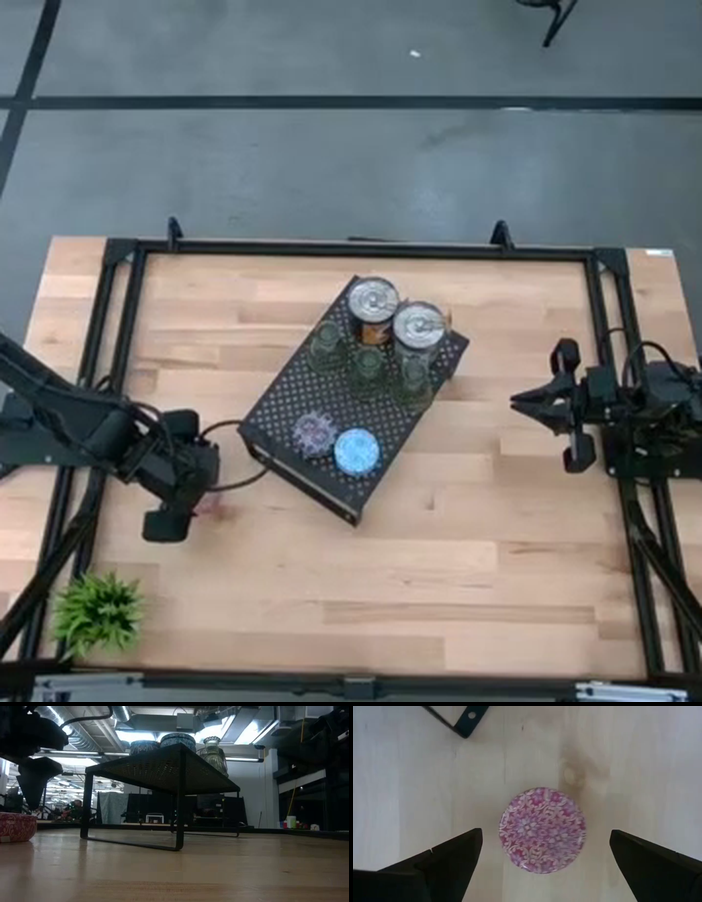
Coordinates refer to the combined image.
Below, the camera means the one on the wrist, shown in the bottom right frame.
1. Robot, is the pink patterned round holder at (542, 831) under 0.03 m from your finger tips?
yes
